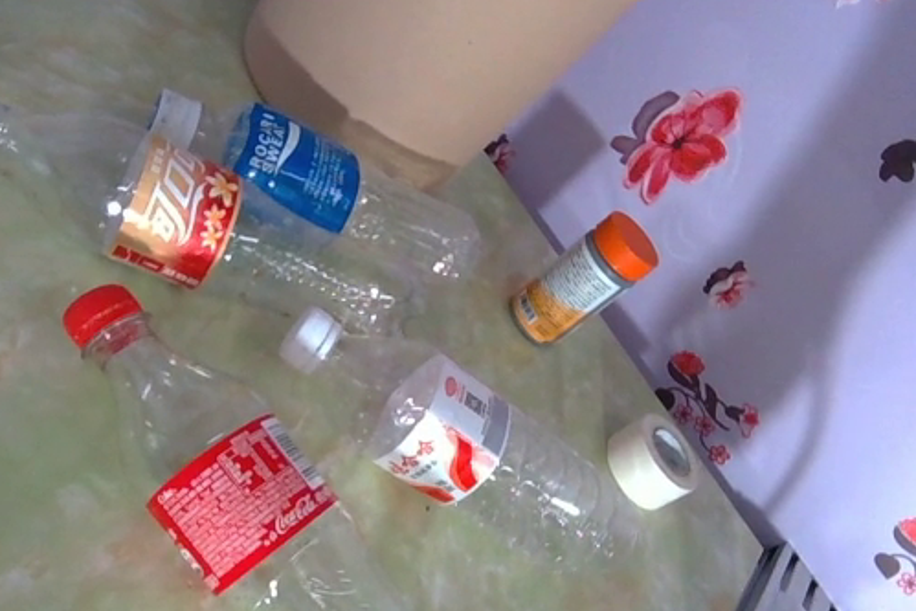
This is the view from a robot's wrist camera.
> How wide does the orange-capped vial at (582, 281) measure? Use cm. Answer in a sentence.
The true width of the orange-capped vial at (582, 281) is 4.9 cm.
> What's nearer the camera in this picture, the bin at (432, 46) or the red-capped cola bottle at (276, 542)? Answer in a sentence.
Of the bin at (432, 46) and the red-capped cola bottle at (276, 542), the one in front from the camera's view is the red-capped cola bottle.
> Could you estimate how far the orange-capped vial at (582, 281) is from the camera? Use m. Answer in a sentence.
The estimated depth of the orange-capped vial at (582, 281) from the camera is 0.528 m.
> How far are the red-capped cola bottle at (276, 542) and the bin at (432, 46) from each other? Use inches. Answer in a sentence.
A string stretched from the red-capped cola bottle at (276, 542) to the bin at (432, 46) would measure 13.0 in.
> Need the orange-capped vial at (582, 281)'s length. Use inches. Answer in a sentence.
Lengthwise, the orange-capped vial at (582, 281) comes in at around 4.6 in.
